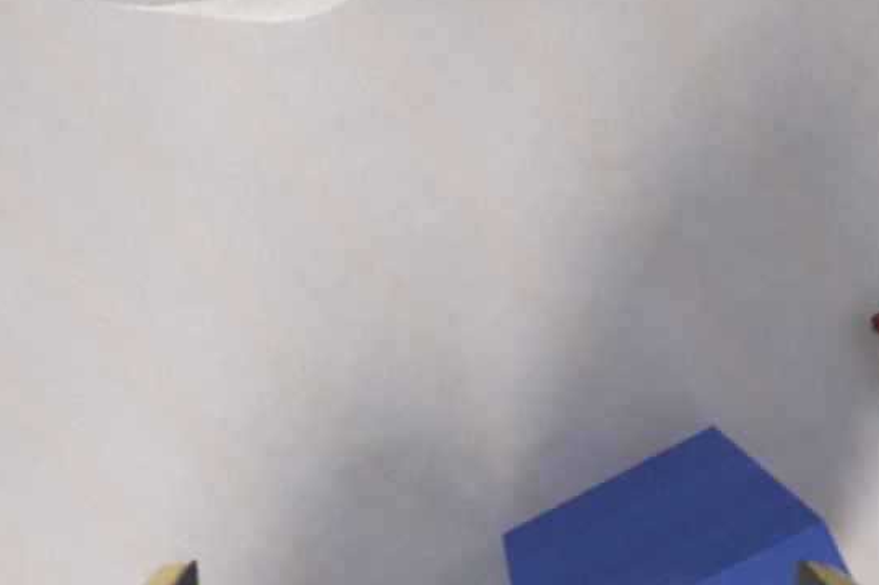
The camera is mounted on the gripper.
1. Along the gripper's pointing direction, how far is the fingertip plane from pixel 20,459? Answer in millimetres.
63 millimetres
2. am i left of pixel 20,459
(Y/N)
N
